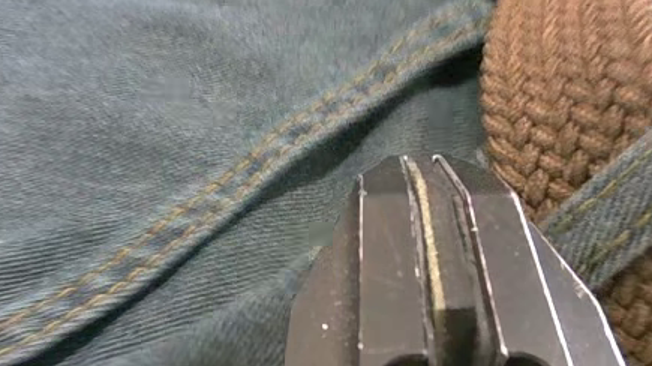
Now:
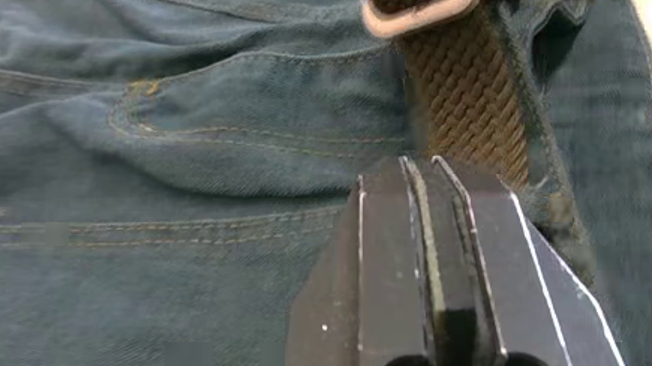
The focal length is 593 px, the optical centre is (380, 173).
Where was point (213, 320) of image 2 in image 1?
[251, 19]
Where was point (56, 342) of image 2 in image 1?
[47, 21]
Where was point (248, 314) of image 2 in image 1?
[294, 17]
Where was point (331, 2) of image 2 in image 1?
out of view
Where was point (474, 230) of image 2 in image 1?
on the gripper
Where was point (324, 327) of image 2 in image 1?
on the gripper
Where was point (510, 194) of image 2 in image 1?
on the gripper
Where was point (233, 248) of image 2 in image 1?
out of view
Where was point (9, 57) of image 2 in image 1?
out of view
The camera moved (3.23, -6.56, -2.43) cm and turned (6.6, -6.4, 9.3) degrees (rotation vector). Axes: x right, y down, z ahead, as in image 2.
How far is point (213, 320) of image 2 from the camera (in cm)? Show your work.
Match in image 1: (251, 19)
Lens distortion: small
Corrected for the turn = (251, 19) rotated by (-6.6, 6.4, -9.3) degrees = (304, 109)
Parallax in y = 109 - 320 = -211 px
Pixels from centre = 109 - 173 = -64 px
Depth = (focal length * move down - pixels from centre * move ahead) / parallax = (593 * (-6.56) - (-64) * (-2.43)) / (-211) = (-3890.08 - 155.52) / (-211) = -4045.6 / (-211) = 19.2 cm
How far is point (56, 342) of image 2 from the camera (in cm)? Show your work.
Match in image 1: (47, 21)
Lens distortion: small
Corrected for the turn = (47, 21) rotated by (-6.6, 6.4, -9.3) degrees = (121, 144)
Parallax in y = 144 - 342 = -198 px
Pixels from centre = 144 - 173 = -29 px
Depth = (focal length * move down - pixels from centre * move ahead) / parallax = (593 * (-6.56) - (-29) * (-2.43)) / (-198) = (-3890.08 - 70.47) / (-198) = -3960.55 / (-198) = 20.0 cm
